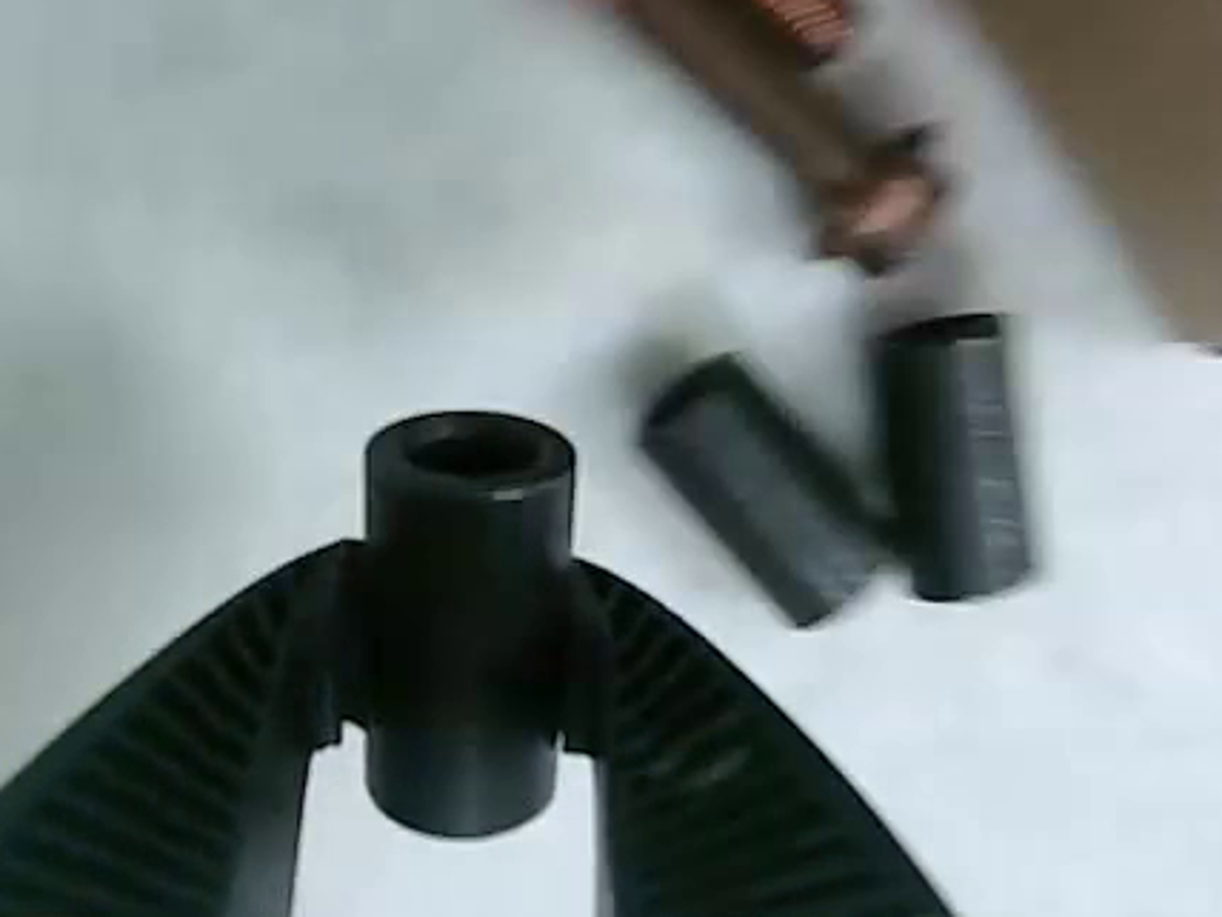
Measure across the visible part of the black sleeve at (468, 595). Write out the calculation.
Physical span ≈ 4.2 cm
Endpoints: (468, 412), (468, 838)
Span in pixels = 838 - 412 = 426 px
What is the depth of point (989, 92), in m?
0.165
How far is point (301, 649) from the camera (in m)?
0.113
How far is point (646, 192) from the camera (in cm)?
16.7
